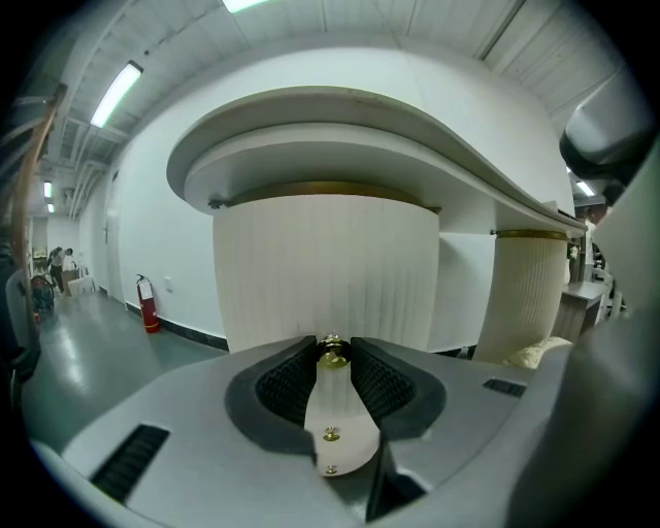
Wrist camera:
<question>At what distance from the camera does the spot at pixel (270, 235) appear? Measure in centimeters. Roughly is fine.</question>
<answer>11 centimetres.</answer>
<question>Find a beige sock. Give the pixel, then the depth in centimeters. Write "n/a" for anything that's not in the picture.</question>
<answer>n/a</answer>
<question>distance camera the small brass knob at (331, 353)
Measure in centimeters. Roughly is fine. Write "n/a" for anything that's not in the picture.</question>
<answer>10 centimetres.</answer>
